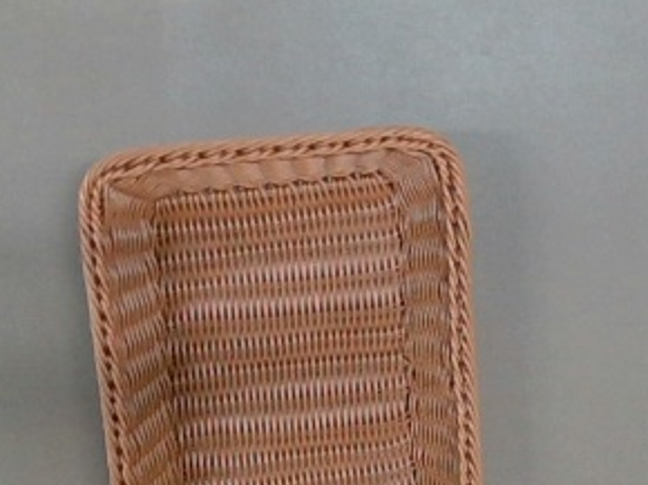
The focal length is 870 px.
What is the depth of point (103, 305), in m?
0.542
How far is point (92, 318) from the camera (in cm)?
54.2
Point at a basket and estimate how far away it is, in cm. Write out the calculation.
Position in the image: (280, 282)
Edges: (103, 404), (472, 371)
Apparent span = √((472 − 103)² + (404 − 371)²) = 370 px
Physical span ≈ 23.7 cm
Distance from the camera = focal length × physical span ÷ apparent span = 870 × 23.7 ÷ 370 = 55.7 cm
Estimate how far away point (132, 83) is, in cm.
58.1
